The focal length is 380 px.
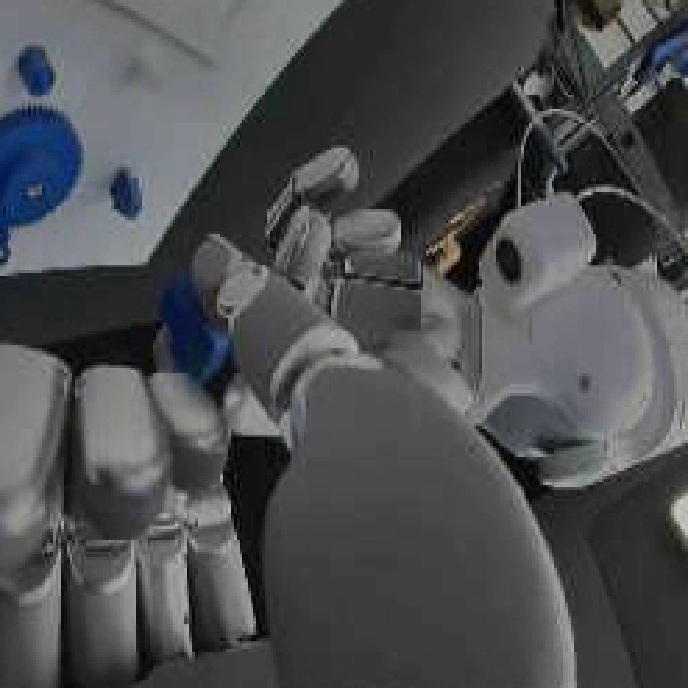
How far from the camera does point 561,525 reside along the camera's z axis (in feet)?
7.425

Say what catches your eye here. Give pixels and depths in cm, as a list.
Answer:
- blue gear (20, 168): 12.7 cm

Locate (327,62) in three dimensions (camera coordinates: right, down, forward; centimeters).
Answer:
(-0.5, -17.8, 27.4)

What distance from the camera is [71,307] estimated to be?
0.911ft

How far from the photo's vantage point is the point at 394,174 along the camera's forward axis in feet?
1.916

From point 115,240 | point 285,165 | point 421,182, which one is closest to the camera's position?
point 115,240

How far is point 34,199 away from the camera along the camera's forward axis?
143 mm

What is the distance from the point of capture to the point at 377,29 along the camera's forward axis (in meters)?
0.275

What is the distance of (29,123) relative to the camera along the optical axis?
0.399 feet

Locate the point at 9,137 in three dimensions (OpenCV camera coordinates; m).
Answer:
(-0.141, -0.084, 0.117)

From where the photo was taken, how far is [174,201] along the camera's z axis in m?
0.275

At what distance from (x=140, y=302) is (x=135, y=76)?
0.824 feet

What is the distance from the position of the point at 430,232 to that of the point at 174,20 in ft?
4.751

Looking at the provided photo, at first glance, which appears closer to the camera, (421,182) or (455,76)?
(455,76)

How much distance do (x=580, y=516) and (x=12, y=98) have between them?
113.13 inches

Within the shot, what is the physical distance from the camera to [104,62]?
5.61 inches

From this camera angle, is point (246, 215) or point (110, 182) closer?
point (110, 182)

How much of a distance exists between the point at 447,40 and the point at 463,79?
0.110 meters
